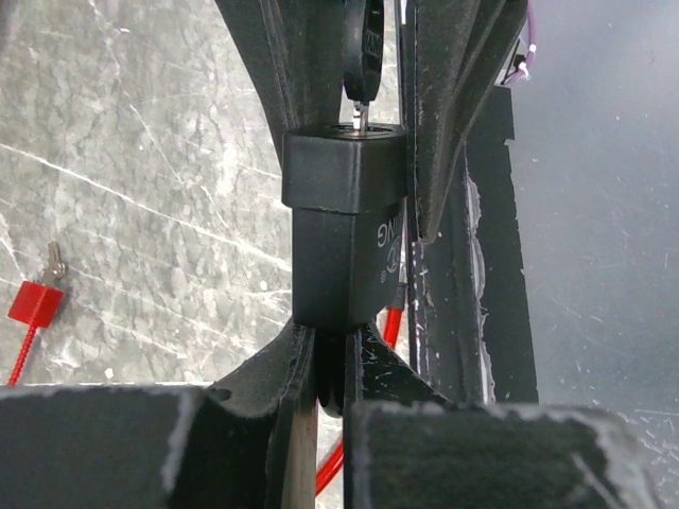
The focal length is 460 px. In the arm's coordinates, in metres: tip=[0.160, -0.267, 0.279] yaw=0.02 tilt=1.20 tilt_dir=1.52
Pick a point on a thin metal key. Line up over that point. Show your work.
Thin metal key: pixel (53, 273)
Where the gripper would land: (338, 311)
Offset right in the image ≈ -0.205 m
Offset up in the image ≈ 0.069 m
Image right, in the arm's axes = (cos(yaw), sin(yaw)) = (cos(0.02), sin(0.02)) = (1.000, 0.020)
Image up, in the arm's axes = (-sin(yaw), cos(yaw)) = (-0.020, 1.000)
Move = offset right * image right + offset up * image up = -0.205 * (1.000, 0.020) + 0.069 * (-0.020, 1.000) = (-0.206, 0.065) m
Target = tip + move = (0.160, -0.267) + (-0.206, 0.065) = (-0.046, -0.202) m
Length of the move = sqrt((-0.206)^2 + 0.065^2) = 0.216 m
Lined up before moving (within 0.02 m)? 0.216 >= 0.02, so no
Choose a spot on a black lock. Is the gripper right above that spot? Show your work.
Black lock: pixel (344, 163)
Where the gripper would land: (338, 311)
Offset right in the image ≈ -0.008 m
Offset up in the image ≈ 0.024 m
Image right, in the arm's axes = (cos(yaw), sin(yaw)) = (cos(0.02), sin(0.02)) = (1.000, 0.020)
Image up, in the arm's axes = (-sin(yaw), cos(yaw)) = (-0.020, 1.000)
Move = offset right * image right + offset up * image up = -0.008 * (1.000, 0.020) + 0.024 * (-0.020, 1.000) = (-0.008, 0.024) m
Target = tip + move = (0.160, -0.267) + (-0.008, 0.024) = (0.152, -0.243) m
Length of the move = sqrt((-0.008)^2 + 0.024^2) = 0.025 m
Lined up (within 0.02 m)? 0.025 >= 0.02, so no
